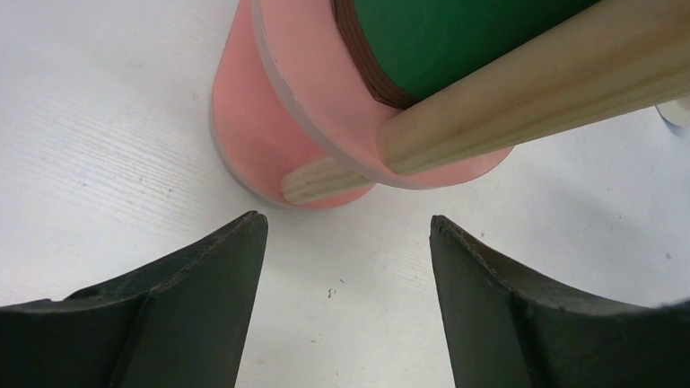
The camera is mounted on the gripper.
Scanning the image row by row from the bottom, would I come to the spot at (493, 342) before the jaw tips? Yes.
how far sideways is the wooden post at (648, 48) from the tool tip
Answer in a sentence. The lateral shift required before the jaws line up with the wooden post at (648, 48) is 6.8 centimeters right.
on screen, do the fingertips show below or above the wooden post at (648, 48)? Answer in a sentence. In the image, the fingertips are below the wooden post at (648, 48).
